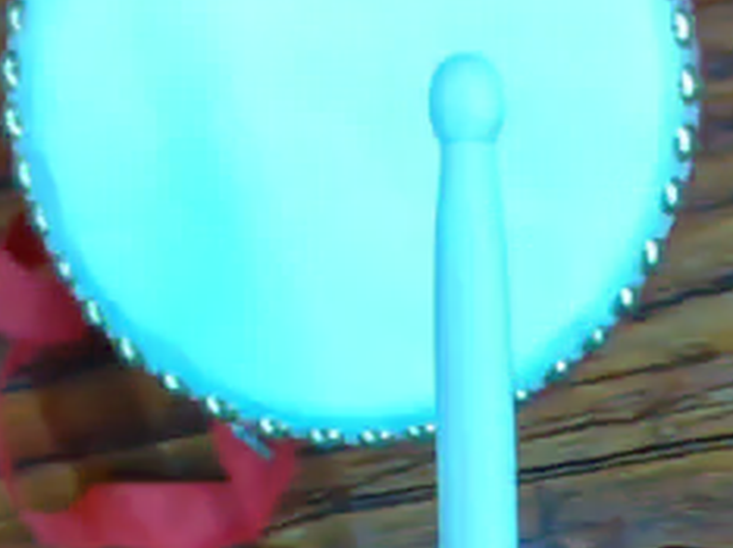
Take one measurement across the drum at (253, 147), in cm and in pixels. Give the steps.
Real size ≈ 16.5 cm
Edge pixels: (14, 147), (693, 147)
Apparent size = 693 − 14 = 679 px
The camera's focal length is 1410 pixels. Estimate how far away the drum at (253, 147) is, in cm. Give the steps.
Distance = focal length × real size / apparent size = 1410 × 16.5 / 679 = 34.3 cm
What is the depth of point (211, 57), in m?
0.333
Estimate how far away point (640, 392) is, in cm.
47.3
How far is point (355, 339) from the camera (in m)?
0.351
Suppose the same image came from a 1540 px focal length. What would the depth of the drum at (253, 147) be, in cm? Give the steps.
Distance = focal length × real size / apparent size = 1540 × 16.5 / 679 = 37.4 cm
